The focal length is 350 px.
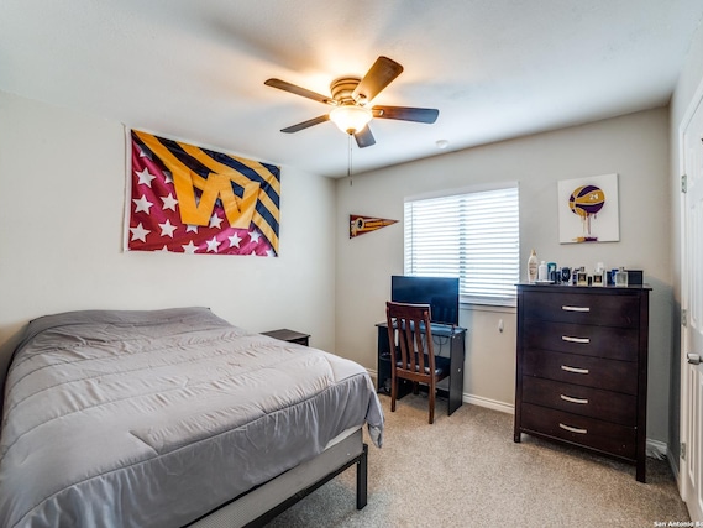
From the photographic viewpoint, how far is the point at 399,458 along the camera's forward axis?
7.95 feet

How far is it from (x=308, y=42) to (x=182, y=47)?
0.69 m

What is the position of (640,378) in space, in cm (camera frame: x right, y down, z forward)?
(180, 71, 208)

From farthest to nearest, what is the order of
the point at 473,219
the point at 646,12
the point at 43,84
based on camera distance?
the point at 473,219, the point at 43,84, the point at 646,12

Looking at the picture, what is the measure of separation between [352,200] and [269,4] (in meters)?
2.95

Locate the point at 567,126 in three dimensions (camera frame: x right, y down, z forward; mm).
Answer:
(1794, -1135, 2794)

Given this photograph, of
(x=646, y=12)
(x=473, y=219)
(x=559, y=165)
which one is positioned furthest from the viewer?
(x=473, y=219)

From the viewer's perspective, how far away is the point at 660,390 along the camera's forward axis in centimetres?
242

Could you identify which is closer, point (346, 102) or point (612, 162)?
point (346, 102)

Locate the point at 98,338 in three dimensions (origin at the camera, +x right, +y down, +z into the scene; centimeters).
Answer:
(-174, 51, 246)

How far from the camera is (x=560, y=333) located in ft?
7.82

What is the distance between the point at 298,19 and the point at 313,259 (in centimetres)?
299

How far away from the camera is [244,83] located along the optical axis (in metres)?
2.24

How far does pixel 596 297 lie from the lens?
7.32 ft

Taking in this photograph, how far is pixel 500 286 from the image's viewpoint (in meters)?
3.21

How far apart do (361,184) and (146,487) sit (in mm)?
3748

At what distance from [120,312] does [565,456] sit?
3480 mm

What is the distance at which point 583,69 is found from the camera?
1991mm

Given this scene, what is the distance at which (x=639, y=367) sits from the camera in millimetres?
2084

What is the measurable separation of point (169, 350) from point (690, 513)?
313 centimetres

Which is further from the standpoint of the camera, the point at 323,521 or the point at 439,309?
the point at 439,309

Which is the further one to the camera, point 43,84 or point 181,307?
point 181,307

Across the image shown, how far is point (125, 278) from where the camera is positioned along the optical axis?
9.83 ft
